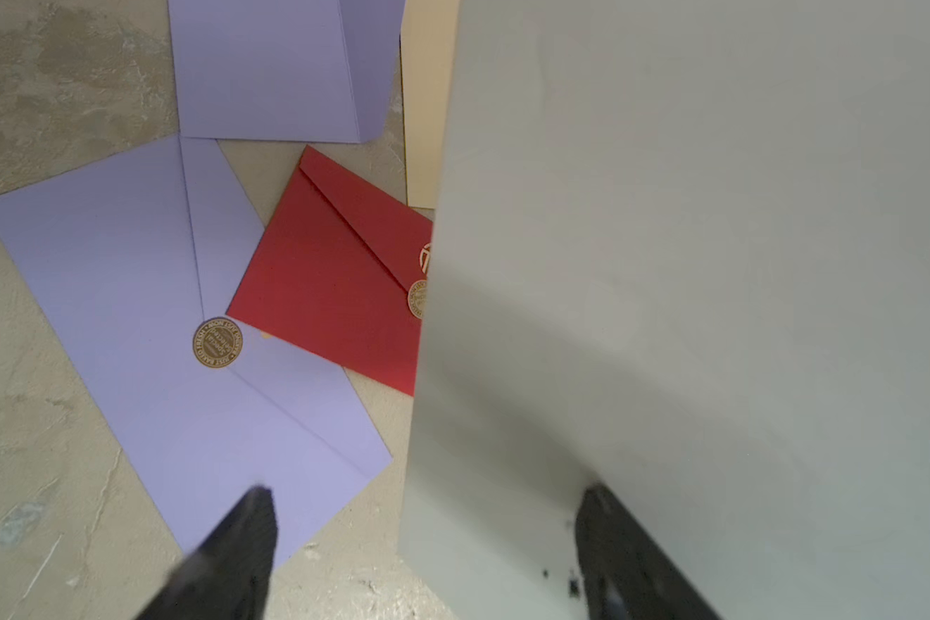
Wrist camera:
> Is the red envelope at 336,276 right of the gripper or left of it?
left
> How far are the fingers' ends from the lavender envelope at 129,241 in centimeters?
22.2
> remaining end effector advance to the red envelope at 336,276 in centimeters?
19.0
